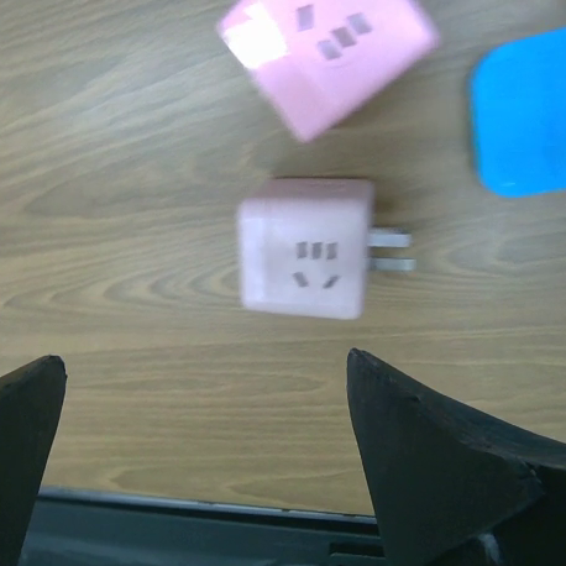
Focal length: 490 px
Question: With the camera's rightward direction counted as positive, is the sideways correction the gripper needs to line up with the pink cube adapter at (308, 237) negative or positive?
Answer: Positive.

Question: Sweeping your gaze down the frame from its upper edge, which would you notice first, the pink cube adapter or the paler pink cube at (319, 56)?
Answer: The paler pink cube.

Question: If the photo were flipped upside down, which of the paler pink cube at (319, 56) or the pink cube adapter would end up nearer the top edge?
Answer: The pink cube adapter.

